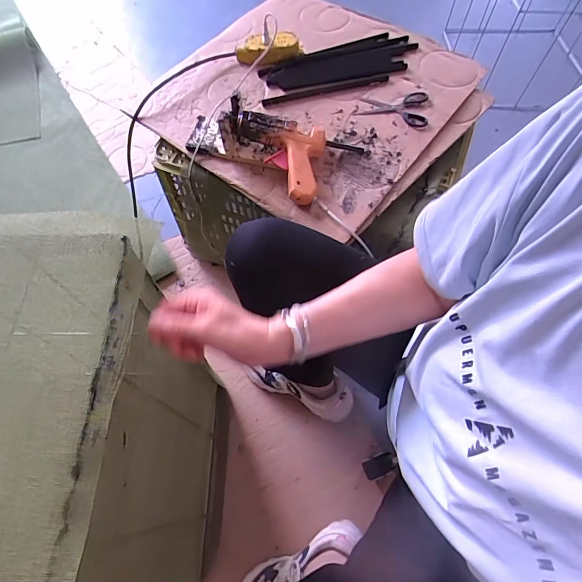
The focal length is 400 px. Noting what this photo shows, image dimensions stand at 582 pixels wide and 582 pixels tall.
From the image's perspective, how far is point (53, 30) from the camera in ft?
4.788

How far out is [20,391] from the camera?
0.338 metres

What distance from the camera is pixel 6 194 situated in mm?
1051

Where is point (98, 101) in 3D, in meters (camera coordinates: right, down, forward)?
(-0.619, -0.609, 1.281)

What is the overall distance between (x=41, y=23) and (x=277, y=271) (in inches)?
64.46

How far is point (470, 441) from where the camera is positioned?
0.320 metres

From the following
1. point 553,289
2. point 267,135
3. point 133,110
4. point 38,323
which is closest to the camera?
point 553,289

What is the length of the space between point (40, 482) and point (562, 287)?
39.5 centimetres

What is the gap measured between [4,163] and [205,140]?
2.414 feet

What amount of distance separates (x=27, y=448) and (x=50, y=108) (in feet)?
4.178

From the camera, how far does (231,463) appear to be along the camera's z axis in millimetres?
837

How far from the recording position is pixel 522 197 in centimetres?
26.7

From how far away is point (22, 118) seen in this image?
1.235 m

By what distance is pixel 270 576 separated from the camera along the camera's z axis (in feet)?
2.255

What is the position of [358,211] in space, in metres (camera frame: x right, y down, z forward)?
(0.116, -0.137, 0.688)

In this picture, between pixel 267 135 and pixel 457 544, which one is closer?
pixel 457 544

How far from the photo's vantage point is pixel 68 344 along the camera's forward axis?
0.356 meters

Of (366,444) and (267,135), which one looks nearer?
(267,135)

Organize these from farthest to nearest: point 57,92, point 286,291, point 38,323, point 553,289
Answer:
point 57,92 > point 286,291 > point 38,323 > point 553,289

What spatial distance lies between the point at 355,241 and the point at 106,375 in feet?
1.474

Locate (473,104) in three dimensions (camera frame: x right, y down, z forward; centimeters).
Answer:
(36.4, -37.2, 79.8)

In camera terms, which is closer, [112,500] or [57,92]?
[112,500]

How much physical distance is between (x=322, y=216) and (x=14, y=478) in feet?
1.739
